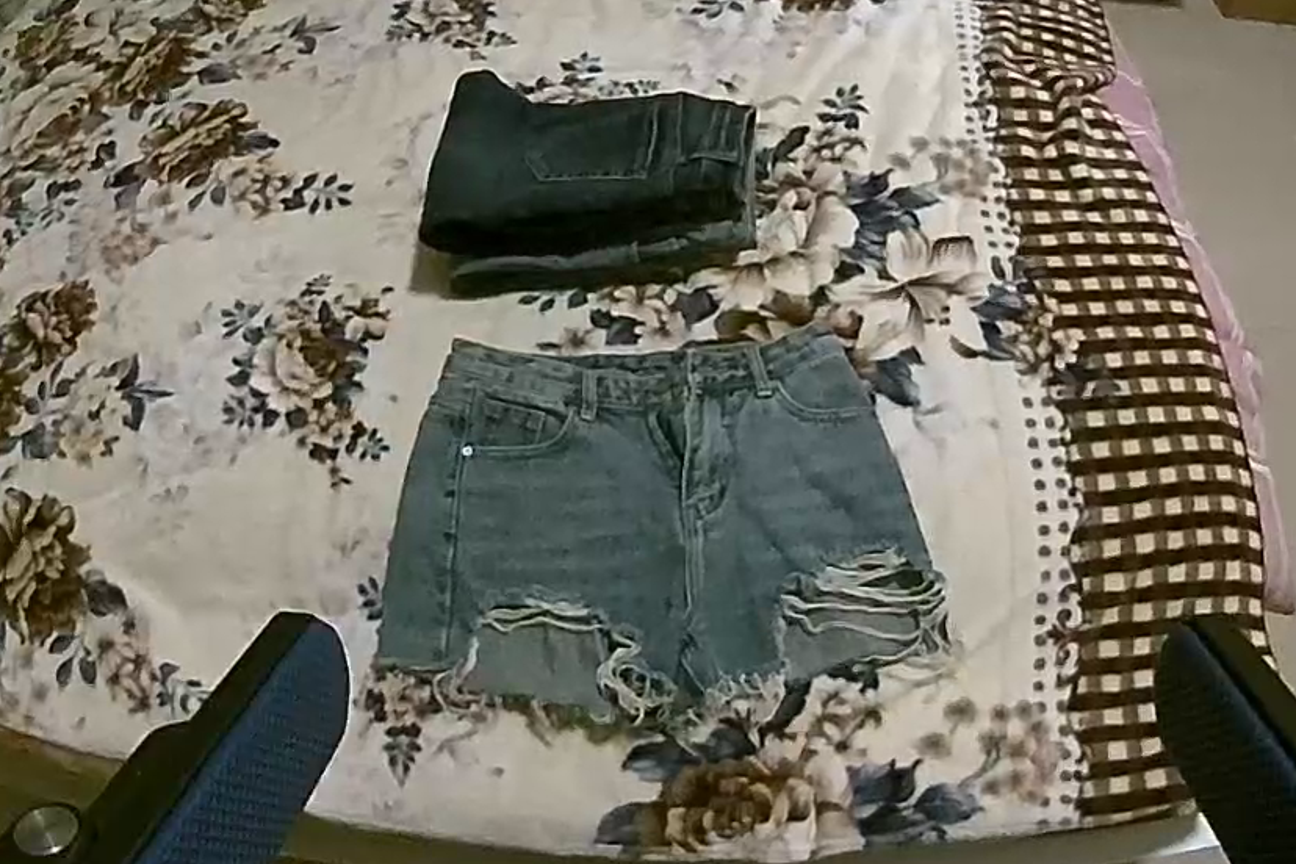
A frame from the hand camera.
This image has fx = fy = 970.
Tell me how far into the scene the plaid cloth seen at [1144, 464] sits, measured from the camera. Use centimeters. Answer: Roughly 72.8 centimeters from the viewpoint.
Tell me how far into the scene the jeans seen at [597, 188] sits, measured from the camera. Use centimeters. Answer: Roughly 91.8 centimeters from the viewpoint.
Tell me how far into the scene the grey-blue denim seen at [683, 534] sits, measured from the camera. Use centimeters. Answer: Roughly 74.2 centimeters from the viewpoint.
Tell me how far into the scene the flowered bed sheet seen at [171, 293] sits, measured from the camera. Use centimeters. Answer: Roughly 99.8 centimeters from the viewpoint.
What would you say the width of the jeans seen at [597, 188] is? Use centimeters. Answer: It measures about 18.9 centimeters.
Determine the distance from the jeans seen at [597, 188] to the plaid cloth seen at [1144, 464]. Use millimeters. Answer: I get 557 millimeters.
